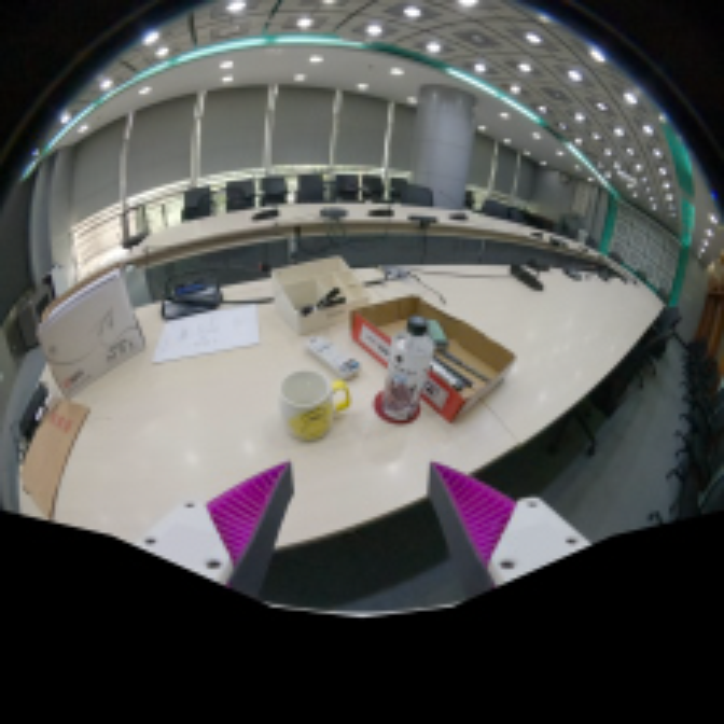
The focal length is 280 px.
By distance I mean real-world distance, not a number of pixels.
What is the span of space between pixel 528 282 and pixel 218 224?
82.91 inches

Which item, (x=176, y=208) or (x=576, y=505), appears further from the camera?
(x=176, y=208)

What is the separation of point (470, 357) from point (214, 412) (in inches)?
23.17

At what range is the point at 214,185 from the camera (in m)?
3.697

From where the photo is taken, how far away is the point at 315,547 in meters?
0.993

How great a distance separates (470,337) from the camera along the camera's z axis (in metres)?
0.668

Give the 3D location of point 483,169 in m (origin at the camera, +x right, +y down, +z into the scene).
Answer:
(3.370, -5.384, 6.048)

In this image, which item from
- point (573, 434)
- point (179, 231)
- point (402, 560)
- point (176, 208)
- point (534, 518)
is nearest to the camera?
point (534, 518)

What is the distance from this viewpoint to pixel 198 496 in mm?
340

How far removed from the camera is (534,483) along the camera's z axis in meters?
1.245

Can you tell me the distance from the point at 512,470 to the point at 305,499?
54.19 inches

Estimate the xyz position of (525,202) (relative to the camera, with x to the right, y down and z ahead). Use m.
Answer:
(5.711, -5.606, 7.551)

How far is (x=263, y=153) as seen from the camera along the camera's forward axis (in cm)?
381.0

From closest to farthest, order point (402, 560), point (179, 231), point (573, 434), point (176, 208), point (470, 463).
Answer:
point (470, 463)
point (402, 560)
point (573, 434)
point (179, 231)
point (176, 208)

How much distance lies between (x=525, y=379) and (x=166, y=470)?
794mm

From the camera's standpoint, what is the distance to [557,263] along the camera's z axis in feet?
11.027

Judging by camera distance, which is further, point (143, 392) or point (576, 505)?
point (576, 505)

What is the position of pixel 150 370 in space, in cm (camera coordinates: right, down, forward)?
(-51.1, 2.3, 53.1)

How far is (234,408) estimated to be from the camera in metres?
0.486

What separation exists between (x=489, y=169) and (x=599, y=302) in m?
7.381

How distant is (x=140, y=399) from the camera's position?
462 millimetres

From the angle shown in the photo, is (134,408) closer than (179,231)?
Yes

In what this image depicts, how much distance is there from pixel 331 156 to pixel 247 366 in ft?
18.770
